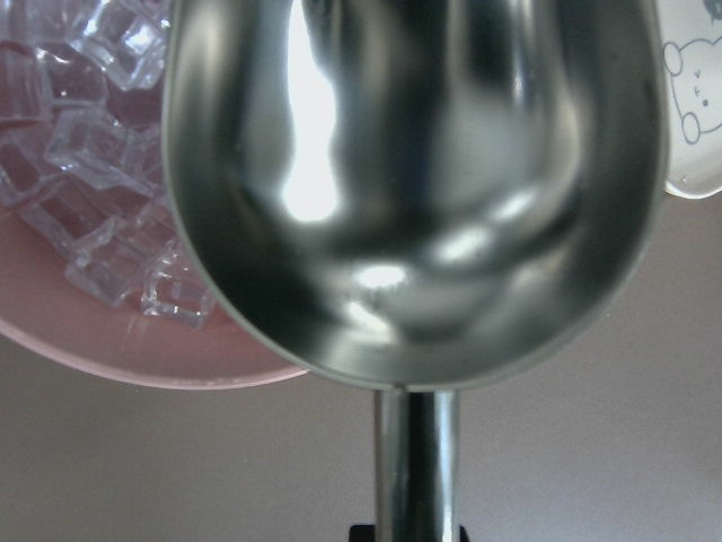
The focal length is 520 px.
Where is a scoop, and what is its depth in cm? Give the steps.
Location: (414, 186)
Opposite edges: (204, 271), (628, 271)
Span in pixels = 628 - 204 = 424 px
Real span: about 9.8 cm
Depth = focal length * real span / span in pixels = 520 * 9.8 / 424 = 12.0 cm
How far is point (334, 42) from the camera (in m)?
0.117
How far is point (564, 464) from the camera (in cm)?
31.6
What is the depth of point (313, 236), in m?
0.121
